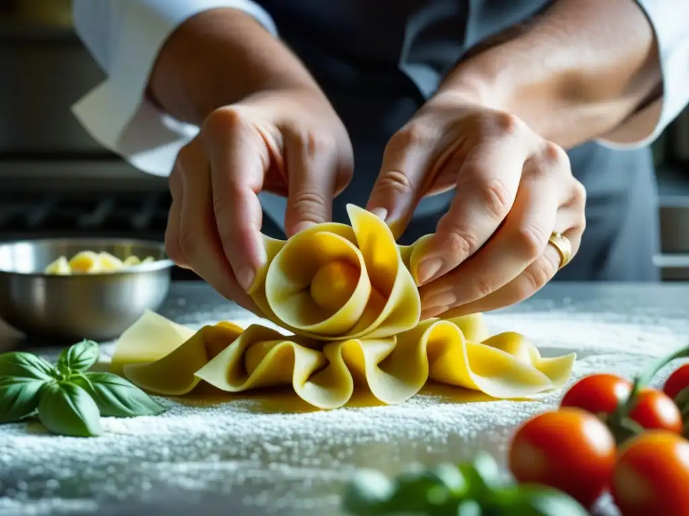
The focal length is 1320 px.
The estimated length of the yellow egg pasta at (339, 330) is 220 mm.
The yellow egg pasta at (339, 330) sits 642 mm from the camera.
